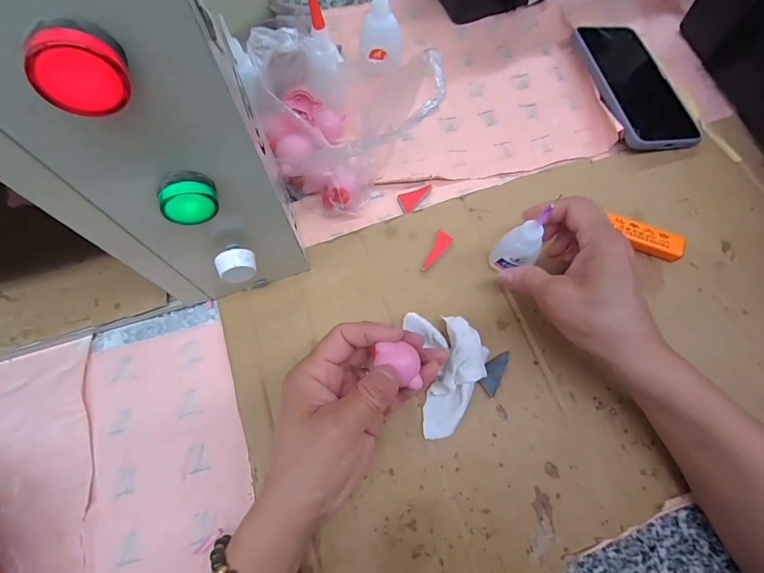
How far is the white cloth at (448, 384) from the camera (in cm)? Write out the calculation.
Edges: (415, 312), (440, 438)
True span across the line of sight ≈ 9.8 cm
Span in pixels = √((440 - 415)² + (438 - 312)²) = 128 px
Focal length ≈ 390 px
Depth = focal length × true span / span in pixels = 390 × 9.8 / 128 = 29.9 cm
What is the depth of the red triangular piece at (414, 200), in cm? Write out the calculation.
Edges: (397, 199), (432, 187)
True span across the line of sight ≈ 3.5 cm
Span in pixels = √((432 - 397)² + (199 - 187)²) = 37 px
Depth = focal length × true span / span in pixels = 390 × 3.5 / 37 = 36.9 cm
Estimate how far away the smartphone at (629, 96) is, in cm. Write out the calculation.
Edges: (600, 26), (670, 149)
True span across the line of sight ≈ 14.4 cm
Span in pixels = √((670 - 600)² + (149 - 26)²) = 142 px
Depth = focal length × true span / span in pixels = 390 × 14.4 / 142 = 39.5 cm
